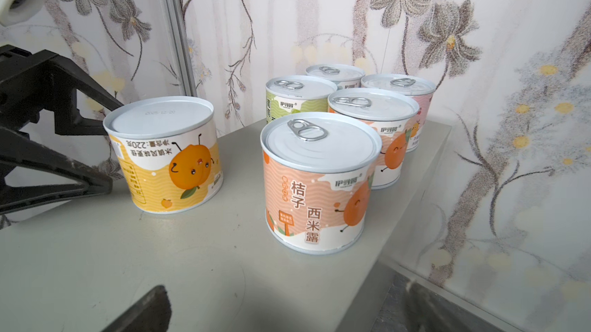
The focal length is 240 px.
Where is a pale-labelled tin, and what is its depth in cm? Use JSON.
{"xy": [161, 132], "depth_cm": 15.4}
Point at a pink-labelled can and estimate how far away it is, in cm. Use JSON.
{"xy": [421, 91], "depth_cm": 22.9}
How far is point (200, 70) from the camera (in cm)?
74.8
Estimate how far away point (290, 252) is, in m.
0.154
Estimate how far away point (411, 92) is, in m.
0.227
